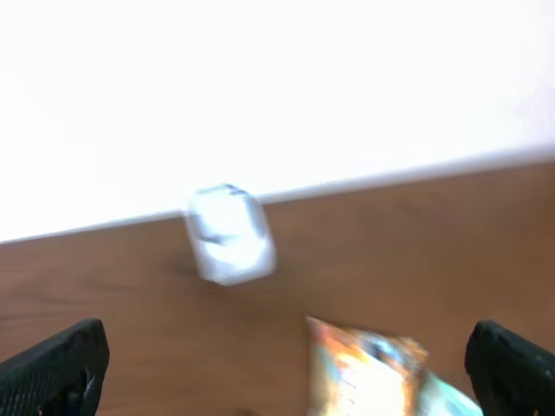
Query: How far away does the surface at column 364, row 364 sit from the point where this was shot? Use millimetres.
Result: 440mm.
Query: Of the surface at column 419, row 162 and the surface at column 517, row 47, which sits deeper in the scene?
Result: The surface at column 419, row 162.
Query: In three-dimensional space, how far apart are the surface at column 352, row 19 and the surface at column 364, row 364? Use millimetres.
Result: 431mm.
